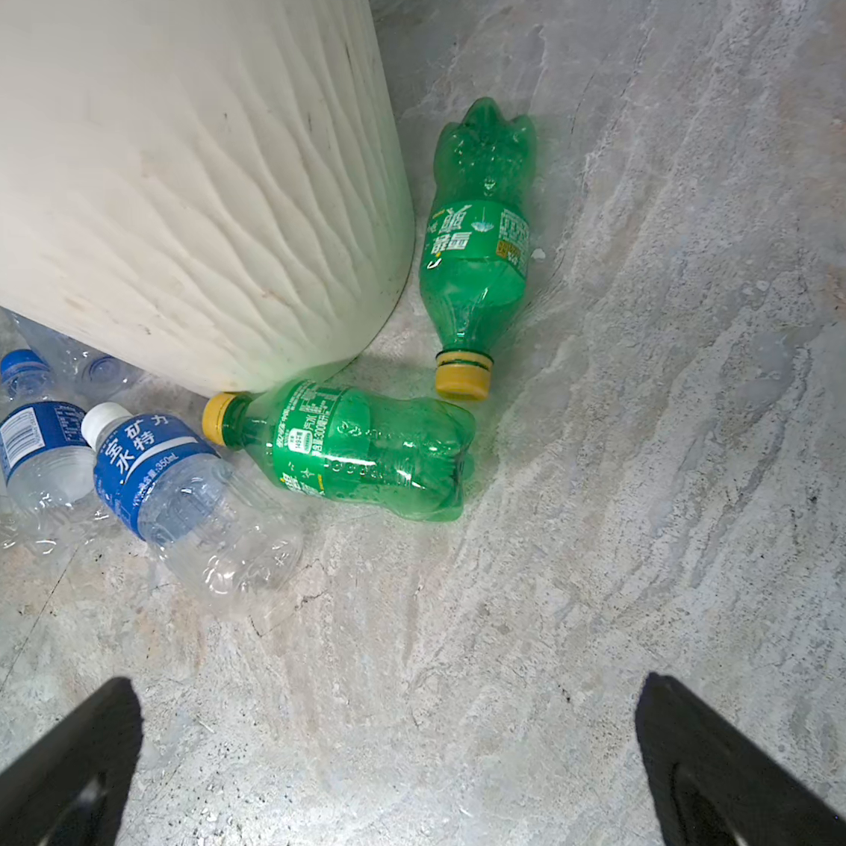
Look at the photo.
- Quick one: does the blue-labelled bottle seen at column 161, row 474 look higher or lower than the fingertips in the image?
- Higher.
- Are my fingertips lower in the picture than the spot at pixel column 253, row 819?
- No.
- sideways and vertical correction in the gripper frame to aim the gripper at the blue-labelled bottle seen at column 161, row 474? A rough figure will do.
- Left by 12 centimetres / down by 6 centimetres.
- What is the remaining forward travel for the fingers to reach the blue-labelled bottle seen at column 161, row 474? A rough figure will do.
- Approximately 17 centimetres.
